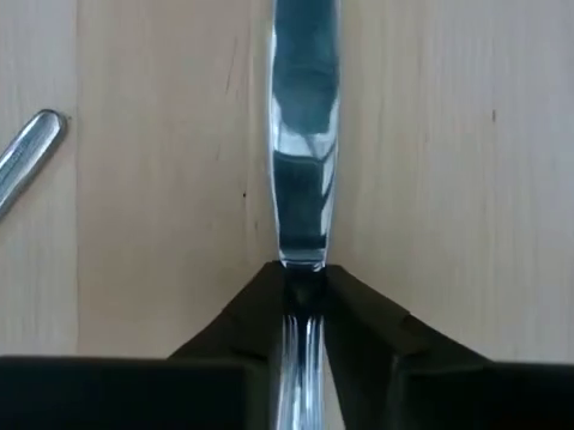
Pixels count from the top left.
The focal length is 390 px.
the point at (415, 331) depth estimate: 2.7in
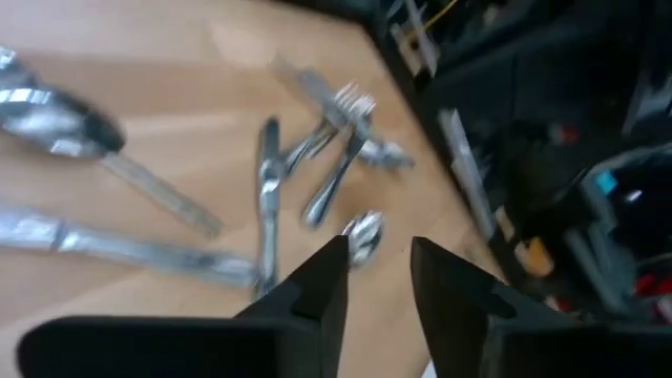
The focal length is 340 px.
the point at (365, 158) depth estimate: 15.8in
